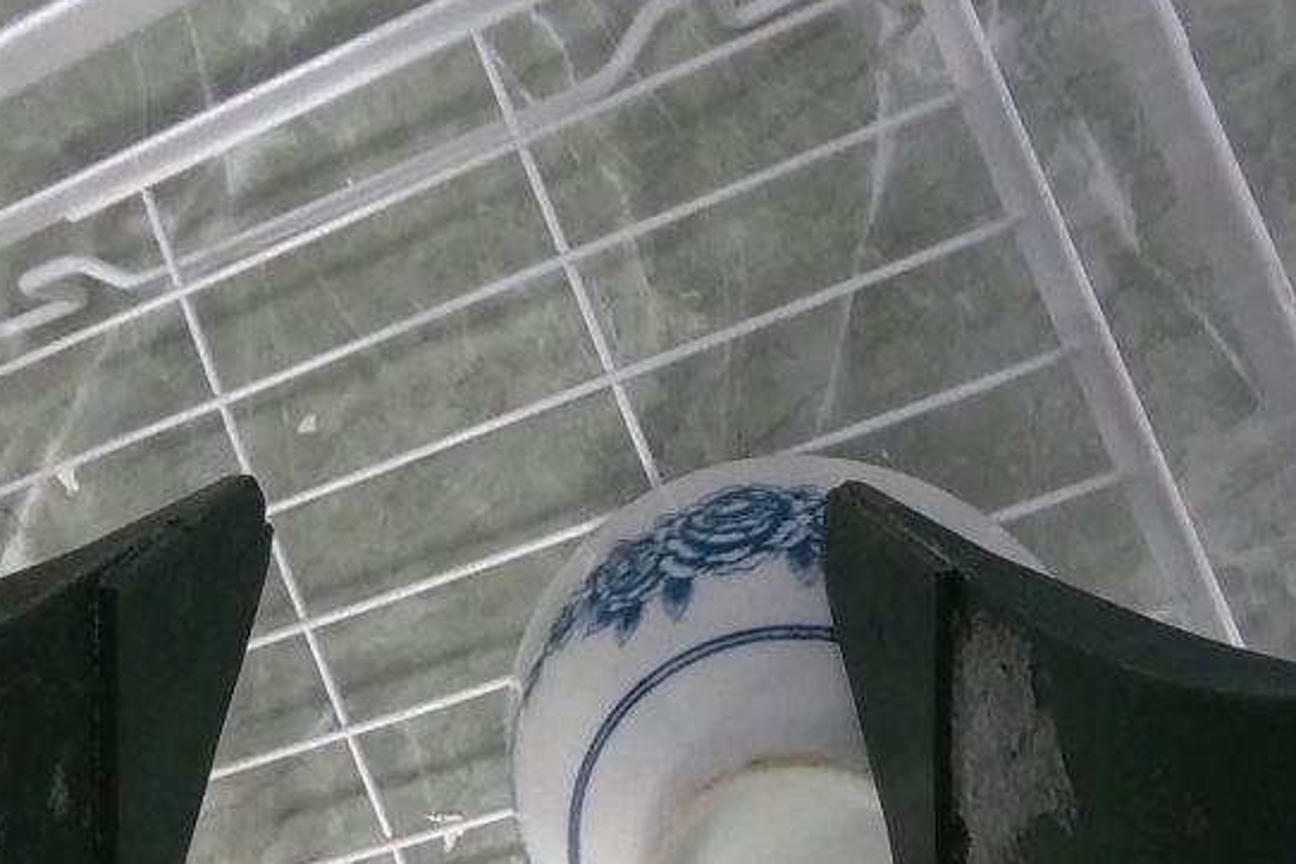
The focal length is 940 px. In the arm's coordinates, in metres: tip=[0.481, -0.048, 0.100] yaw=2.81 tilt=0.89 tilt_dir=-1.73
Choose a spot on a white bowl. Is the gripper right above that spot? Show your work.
White bowl: pixel (700, 822)
Going straight down, the gripper lands at: (640, 446)
Offset right in the picture: about 0.024 m
Offset up in the picture: about -0.042 m
Picture right, in the arm's axes = (cos(yaw), sin(yaw)) = (cos(2.81), sin(2.81)) = (-0.946, 0.326)
Picture up, in the arm's axes = (-sin(yaw), cos(yaw)) = (-0.326, -0.946)
Move = offset right * picture right + offset up * picture up = 0.024 * (-0.946, 0.326) + (-0.042) * (-0.326, -0.946) = (-0.009, 0.048) m
Goal = tip + move = (0.481, -0.048) + (-0.009, 0.048) = (0.472, 0.000) m
Length of the move = sqrt((-0.009)^2 + 0.048^2) = 0.049 m
Lined up (within 0.02 m)? 0.049 >= 0.02, so no
